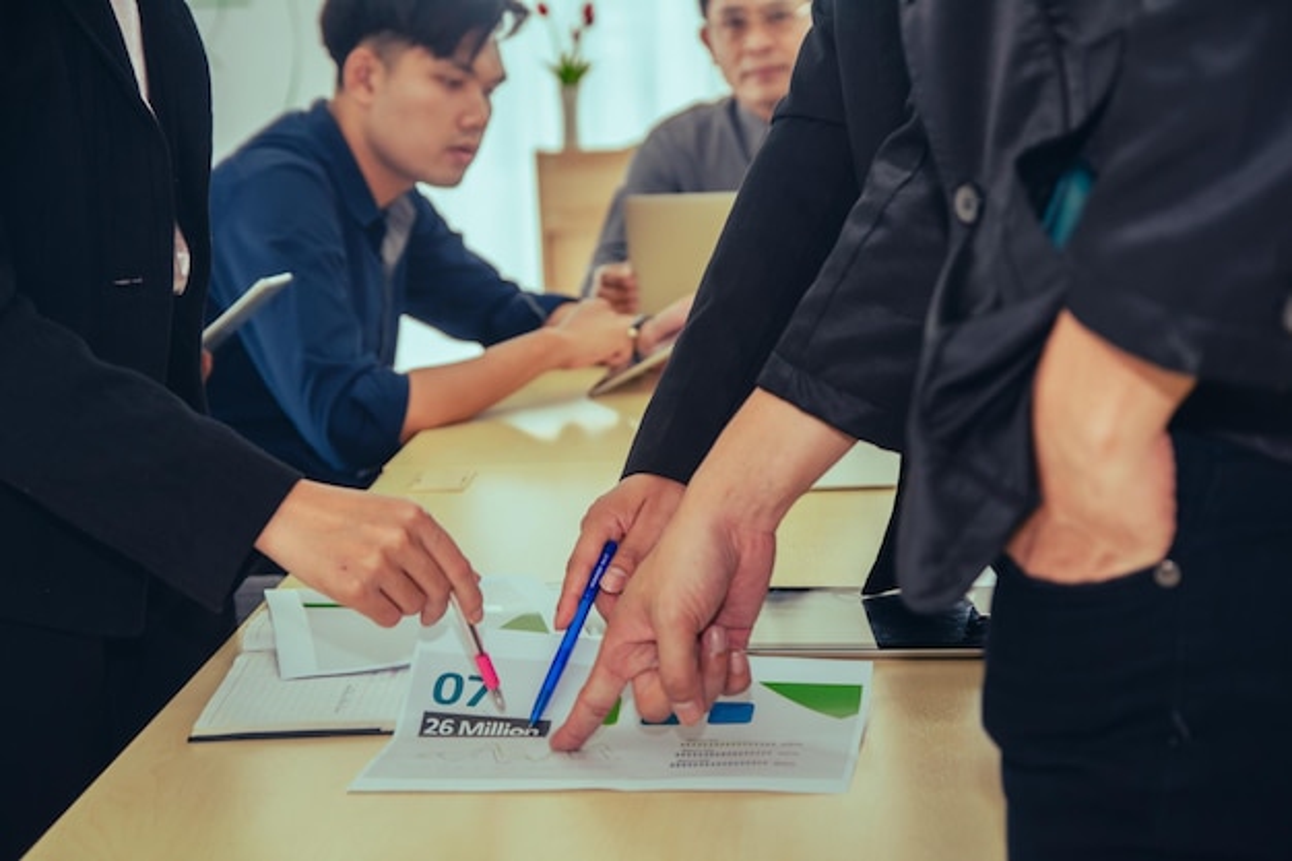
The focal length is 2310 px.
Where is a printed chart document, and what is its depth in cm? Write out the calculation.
Pixel: (624, 750)
Endpoints: (397, 725), (859, 729)
Apparent size = sqrt((859 - 397)**2 + (729 - 725)**2) = 462 px
True size ~ 29.5 cm
Depth = focal length * true size / apparent size = 2310 * 29.5 / 462 = 147.5 cm
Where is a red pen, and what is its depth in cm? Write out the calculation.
Pixel: (481, 659)
Endpoints: (453, 593), (504, 713)
Apparent size = sqrt((504 - 453)**2 + (713 - 593)**2) = 130 px
True size ~ 8.6 cm
Depth = focal length * true size / apparent size = 2310 * 8.6 / 130 = 152.8 cm
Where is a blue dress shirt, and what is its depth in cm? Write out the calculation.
Pixel: (333, 300)
Endpoints: (296, 114), (370, 482)
Apparent size = sqrt((370 - 296)**2 + (482 - 114)**2) = 375 px
True size ~ 43.1 cm
Depth = focal length * true size / apparent size = 2310 * 43.1 / 375 = 265.5 cm
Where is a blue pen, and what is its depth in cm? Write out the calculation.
Pixel: (572, 632)
Endpoints: (531, 725), (614, 541)
Apparent size = sqrt((614 - 531)**2 + (725 - 541)**2) = 202 px
True size ~ 13.3 cm
Depth = focal length * true size / apparent size = 2310 * 13.3 / 202 = 152.1 cm
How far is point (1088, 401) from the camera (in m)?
1.074
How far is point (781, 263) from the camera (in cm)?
157.7
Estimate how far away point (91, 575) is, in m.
1.669
